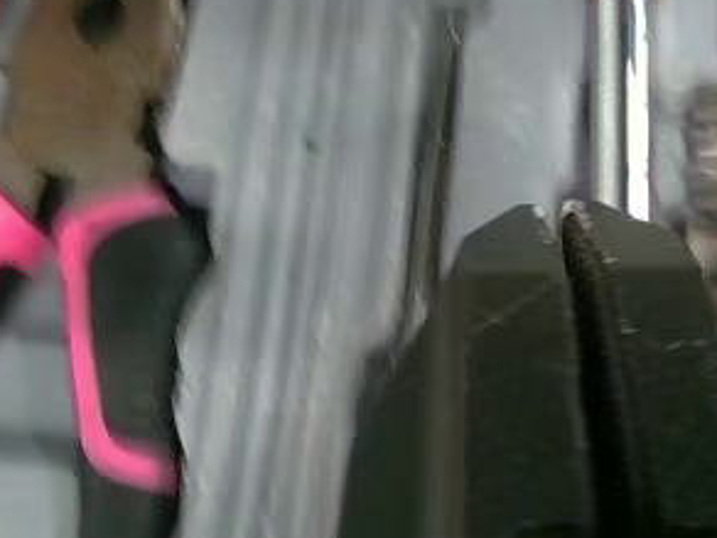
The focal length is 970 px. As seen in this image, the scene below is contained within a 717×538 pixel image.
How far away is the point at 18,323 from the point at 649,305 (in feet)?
0.384

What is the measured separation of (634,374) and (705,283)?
0.042 ft

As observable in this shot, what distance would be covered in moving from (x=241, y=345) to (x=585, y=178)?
6.1 centimetres

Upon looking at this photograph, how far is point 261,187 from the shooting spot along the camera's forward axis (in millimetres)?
156

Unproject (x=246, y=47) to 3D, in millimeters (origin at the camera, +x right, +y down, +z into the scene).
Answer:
(-19, -37, 162)

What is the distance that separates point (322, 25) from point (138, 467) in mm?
75

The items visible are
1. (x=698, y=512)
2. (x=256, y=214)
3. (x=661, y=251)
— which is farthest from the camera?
(x=256, y=214)

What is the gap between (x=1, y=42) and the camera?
170mm

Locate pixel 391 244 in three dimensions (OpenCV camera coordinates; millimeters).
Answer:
(5, -4, 154)

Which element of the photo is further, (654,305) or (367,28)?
(367,28)

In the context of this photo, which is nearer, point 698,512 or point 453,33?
point 698,512

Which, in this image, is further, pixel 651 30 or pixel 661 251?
pixel 651 30

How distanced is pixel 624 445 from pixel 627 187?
100 millimetres

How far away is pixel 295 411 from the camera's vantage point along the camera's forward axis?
5.86 inches

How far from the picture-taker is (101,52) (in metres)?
0.162

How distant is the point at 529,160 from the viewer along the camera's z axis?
0.513 feet

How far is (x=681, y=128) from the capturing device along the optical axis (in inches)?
6.16

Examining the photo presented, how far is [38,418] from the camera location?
0.156 meters

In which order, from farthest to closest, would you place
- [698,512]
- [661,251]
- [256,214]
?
[256,214] → [661,251] → [698,512]

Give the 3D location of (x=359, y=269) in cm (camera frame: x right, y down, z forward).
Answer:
(0.0, 0.0, 15.3)

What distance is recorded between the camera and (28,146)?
0.160 meters

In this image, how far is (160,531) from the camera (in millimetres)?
147
